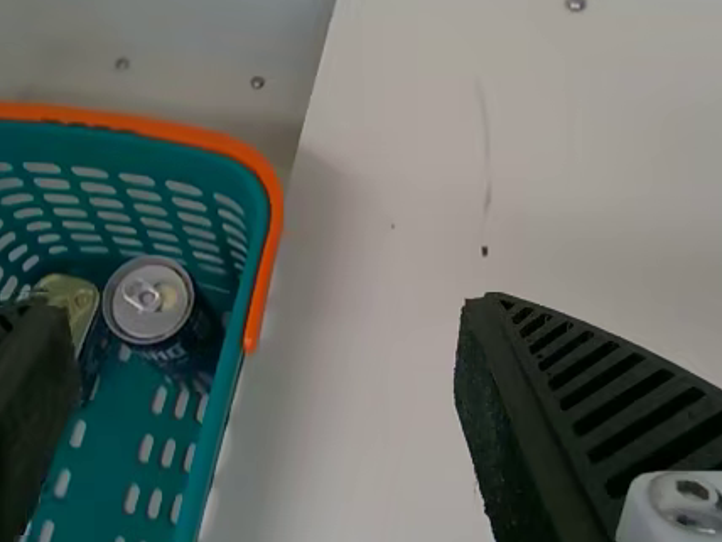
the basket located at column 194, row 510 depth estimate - 29.3 centimeters
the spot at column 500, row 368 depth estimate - 10.1 centimeters
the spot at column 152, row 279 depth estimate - 38.4 centimeters
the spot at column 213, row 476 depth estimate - 35.7 centimeters
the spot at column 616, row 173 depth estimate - 43.0 centimeters
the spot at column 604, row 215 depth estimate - 41.9 centimeters
